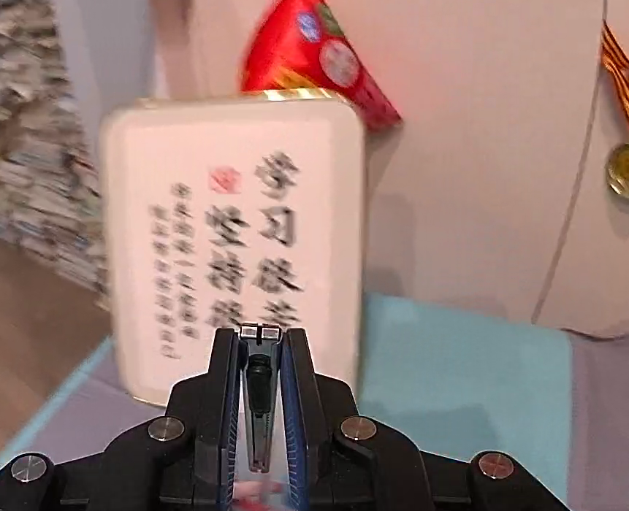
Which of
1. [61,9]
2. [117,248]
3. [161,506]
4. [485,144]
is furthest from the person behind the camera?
[61,9]

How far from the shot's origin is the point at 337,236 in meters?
0.299

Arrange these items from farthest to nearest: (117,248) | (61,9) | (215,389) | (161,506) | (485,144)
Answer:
(61,9)
(485,144)
(117,248)
(215,389)
(161,506)

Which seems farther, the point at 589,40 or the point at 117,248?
the point at 589,40

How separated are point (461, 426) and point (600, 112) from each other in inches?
14.45

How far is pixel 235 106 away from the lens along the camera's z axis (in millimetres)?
286

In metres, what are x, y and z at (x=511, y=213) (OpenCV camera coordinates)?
(0.254, -0.050, 0.539)

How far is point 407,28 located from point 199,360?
1.346ft

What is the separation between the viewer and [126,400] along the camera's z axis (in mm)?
350

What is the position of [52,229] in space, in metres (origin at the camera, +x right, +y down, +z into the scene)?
(-0.764, -0.068, 1.157)

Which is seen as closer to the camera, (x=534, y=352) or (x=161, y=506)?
(x=161, y=506)

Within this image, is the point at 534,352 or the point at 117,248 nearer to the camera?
the point at 117,248

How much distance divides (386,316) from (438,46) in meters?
0.301

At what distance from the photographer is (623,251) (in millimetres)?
492

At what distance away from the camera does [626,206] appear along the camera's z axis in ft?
1.510

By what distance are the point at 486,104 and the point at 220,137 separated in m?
0.334

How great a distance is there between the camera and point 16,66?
2.716 ft

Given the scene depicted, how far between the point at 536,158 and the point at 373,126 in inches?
8.00

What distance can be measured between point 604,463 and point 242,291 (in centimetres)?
32.4

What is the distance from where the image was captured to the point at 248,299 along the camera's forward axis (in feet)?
1.035

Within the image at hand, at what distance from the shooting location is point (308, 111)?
28.3 cm

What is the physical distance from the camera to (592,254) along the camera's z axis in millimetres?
516

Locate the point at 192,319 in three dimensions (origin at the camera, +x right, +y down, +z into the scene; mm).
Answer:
(-90, 48, 324)
